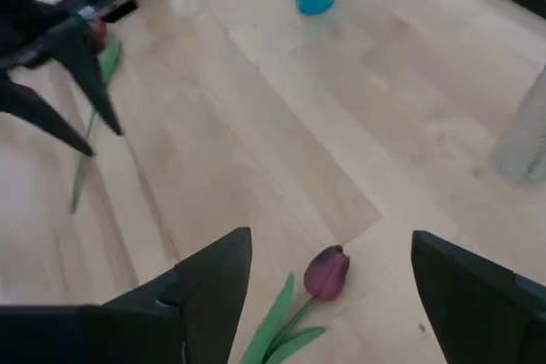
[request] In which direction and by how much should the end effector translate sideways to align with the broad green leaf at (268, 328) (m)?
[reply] 0.039 metres to the left
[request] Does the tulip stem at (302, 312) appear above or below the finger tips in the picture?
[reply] below
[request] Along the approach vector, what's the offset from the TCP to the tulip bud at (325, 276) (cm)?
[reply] 12.6 centimetres
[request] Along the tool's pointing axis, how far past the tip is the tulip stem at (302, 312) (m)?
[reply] 0.130 metres
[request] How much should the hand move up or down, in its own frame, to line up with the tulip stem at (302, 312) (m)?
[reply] 0.149 metres down
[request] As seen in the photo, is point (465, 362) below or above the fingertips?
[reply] below
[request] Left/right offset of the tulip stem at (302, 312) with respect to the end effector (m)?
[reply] 0.011 metres to the left
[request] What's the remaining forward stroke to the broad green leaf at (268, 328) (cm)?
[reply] 11.2 centimetres
